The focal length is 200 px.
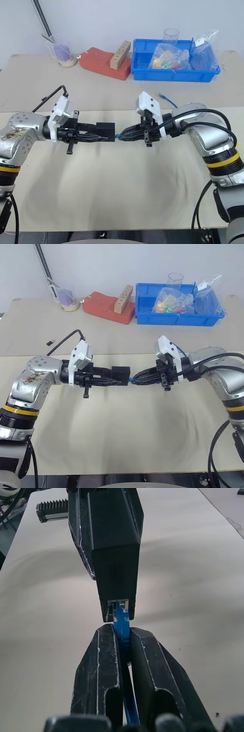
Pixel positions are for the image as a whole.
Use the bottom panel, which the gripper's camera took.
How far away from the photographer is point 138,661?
0.240 ft

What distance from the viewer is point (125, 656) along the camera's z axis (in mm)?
87

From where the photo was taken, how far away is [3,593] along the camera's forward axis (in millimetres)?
281

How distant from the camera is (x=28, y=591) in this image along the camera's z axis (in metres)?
0.279

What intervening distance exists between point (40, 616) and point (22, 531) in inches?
9.90

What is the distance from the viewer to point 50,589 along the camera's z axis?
0.901 feet

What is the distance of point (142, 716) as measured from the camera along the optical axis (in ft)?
0.223

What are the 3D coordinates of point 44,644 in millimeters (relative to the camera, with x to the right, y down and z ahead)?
(-86, 39, 217)

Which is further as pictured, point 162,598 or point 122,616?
point 162,598

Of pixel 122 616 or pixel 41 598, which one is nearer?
pixel 122 616

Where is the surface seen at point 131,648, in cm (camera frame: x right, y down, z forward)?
(0.4, 1.7, 8.8)

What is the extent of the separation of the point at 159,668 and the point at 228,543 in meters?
0.292

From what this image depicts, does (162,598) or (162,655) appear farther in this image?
(162,598)

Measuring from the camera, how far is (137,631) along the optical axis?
89 mm

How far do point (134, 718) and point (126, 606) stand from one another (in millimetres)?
48

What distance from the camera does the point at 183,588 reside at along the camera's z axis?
244 mm

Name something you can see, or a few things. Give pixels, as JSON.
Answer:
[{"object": "blue Ethernet cable", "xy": [121, 621]}]
